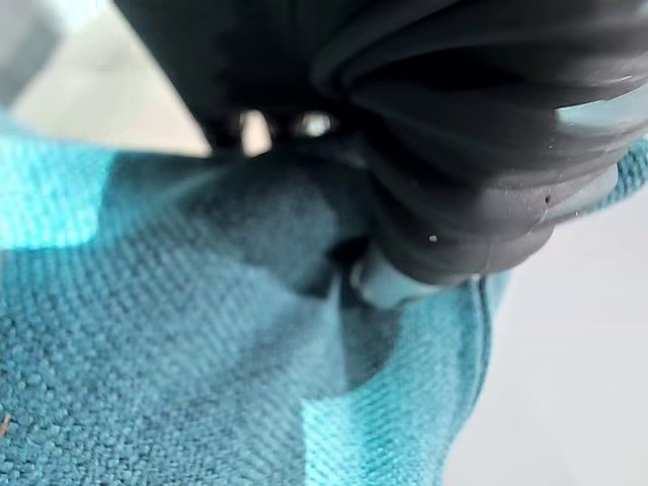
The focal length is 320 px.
Query: I want to know how far the surface at column 504, row 219 is from the surface at column 170, row 450. In m, please. Digits only.
Result: 0.085
Query: Tell me the distance between the camera and the surface at column 257, row 163. In m, please. Digits only.
Result: 0.098
Query: I want to know how far the surface at column 504, row 219 is from the camera. In m, please. Digits only.
Result: 0.060
Query: Kindly provide the distance between the surface at column 257, row 163 and the surface at column 497, row 199. In m, please. Digits only.
Result: 0.068
Query: i need the depth for the surface at column 170, row 450
In m, please. Digits only.
Result: 0.070
Query: How far back from the lens is the surface at column 497, row 199? In m, please. Digits only.
Result: 0.060
Query: Compute the depth of the surface at column 496, row 199 in camera coordinates. In m, please. Digits only.
Result: 0.060
